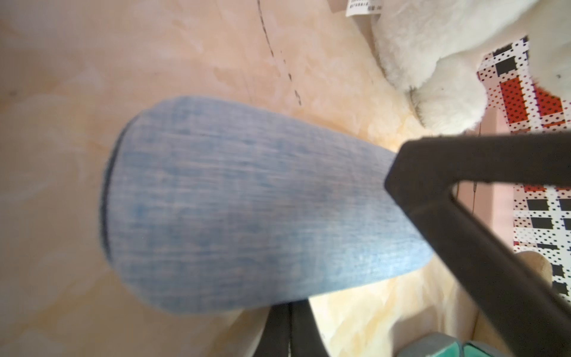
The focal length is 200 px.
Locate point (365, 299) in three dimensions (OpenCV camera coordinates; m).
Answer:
(0.048, 0.072, 0.125)

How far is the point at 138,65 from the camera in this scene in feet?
0.240

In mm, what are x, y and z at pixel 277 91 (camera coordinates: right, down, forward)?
(-5, -42, 105)

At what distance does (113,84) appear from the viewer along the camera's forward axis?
0.069m

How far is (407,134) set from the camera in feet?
0.566

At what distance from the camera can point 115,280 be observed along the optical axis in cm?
6.4

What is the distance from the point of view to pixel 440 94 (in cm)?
16.6

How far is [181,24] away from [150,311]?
103mm

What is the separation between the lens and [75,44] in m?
0.065

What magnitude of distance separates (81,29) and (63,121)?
0.097 ft

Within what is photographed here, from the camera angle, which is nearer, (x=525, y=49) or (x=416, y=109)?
(x=416, y=109)

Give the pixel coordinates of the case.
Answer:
[247, 200]

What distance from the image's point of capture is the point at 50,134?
60mm

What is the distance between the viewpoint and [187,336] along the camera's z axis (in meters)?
0.073

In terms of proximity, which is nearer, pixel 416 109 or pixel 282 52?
pixel 282 52

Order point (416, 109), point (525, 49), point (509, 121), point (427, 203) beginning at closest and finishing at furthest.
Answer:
1. point (427, 203)
2. point (416, 109)
3. point (525, 49)
4. point (509, 121)

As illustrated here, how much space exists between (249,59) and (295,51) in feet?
0.101

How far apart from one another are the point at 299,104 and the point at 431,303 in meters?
0.185
